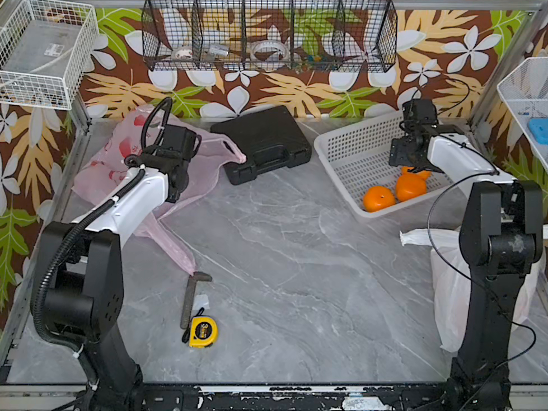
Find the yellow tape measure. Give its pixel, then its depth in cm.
(204, 333), 82.3 cm
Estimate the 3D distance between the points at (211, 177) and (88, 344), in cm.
56.7
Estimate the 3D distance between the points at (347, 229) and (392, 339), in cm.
26.2
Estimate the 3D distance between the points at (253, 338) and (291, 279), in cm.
15.3
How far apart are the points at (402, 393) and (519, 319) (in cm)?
29.0
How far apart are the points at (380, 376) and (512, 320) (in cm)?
29.0
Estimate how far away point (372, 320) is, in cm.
86.8
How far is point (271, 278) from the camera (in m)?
0.930
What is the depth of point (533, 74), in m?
1.025
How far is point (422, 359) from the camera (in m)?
0.820
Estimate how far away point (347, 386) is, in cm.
78.5
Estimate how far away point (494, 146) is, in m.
1.194
